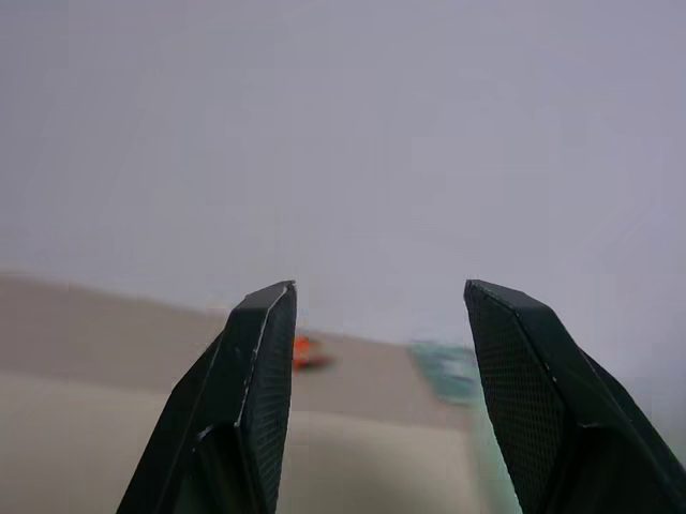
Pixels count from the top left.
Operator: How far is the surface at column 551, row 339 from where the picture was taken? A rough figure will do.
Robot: approx. 0.07 m
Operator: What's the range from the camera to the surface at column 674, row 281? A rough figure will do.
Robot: approx. 0.81 m
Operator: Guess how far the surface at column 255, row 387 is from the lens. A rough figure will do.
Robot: approx. 0.07 m
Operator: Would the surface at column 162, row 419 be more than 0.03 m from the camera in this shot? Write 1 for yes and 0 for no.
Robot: 1
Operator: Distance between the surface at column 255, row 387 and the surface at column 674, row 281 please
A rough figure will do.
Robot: approx. 1.00 m
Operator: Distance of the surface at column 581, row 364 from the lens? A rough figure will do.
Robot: approx. 0.06 m
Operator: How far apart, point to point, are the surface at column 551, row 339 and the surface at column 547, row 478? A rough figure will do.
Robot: approx. 0.02 m
